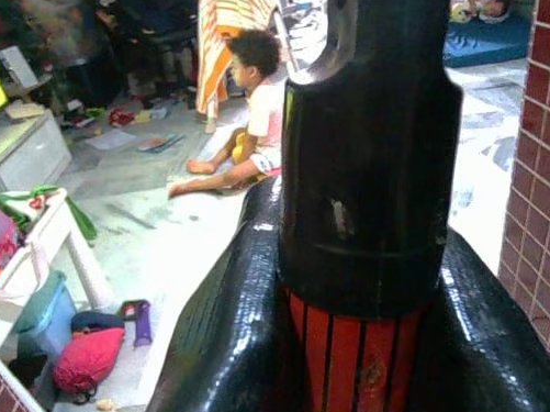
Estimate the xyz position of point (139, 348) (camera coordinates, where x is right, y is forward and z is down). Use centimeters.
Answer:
(-33.8, 116.3, 35.9)

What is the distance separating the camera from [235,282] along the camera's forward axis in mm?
62

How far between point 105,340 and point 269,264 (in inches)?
46.92

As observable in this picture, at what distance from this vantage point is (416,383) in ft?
0.205

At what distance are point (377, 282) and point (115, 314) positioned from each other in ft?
4.309

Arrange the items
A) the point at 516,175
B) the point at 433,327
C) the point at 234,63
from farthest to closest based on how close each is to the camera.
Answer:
the point at 234,63, the point at 516,175, the point at 433,327

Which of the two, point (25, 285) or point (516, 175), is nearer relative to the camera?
point (516, 175)

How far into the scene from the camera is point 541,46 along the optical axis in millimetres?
529

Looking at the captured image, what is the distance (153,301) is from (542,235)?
102.2 centimetres

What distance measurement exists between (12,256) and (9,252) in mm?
11

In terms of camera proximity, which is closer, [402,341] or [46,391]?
[402,341]

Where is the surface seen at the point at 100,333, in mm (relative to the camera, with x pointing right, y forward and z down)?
(-433, 1155, 316)

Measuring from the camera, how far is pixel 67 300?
1206mm

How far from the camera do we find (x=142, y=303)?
50.43 inches

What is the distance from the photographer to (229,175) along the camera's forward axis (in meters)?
1.676

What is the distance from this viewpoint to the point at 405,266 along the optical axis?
56mm

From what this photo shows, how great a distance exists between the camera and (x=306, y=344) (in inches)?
2.47
